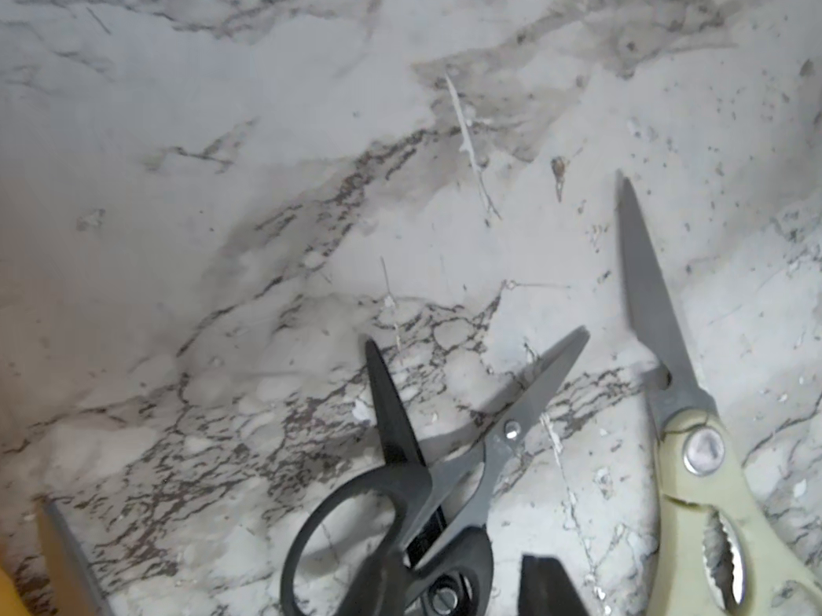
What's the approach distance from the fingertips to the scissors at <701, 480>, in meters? 0.063
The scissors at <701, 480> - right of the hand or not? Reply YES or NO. YES
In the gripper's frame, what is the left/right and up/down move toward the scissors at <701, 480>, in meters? right by 0.078 and down by 0.042
